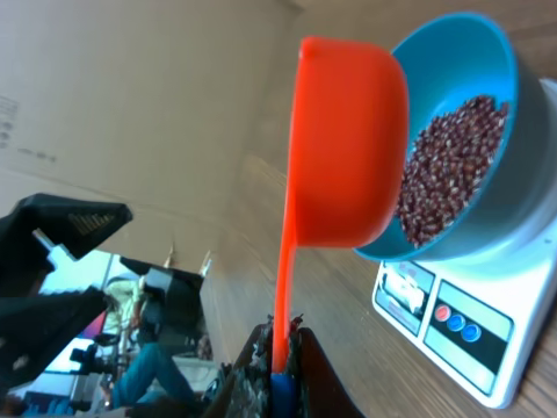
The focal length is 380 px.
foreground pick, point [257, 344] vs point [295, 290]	point [257, 344]
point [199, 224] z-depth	1.07 meters
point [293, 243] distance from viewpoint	0.09 meters
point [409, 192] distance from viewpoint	0.31 meters
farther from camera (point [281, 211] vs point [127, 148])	point [127, 148]
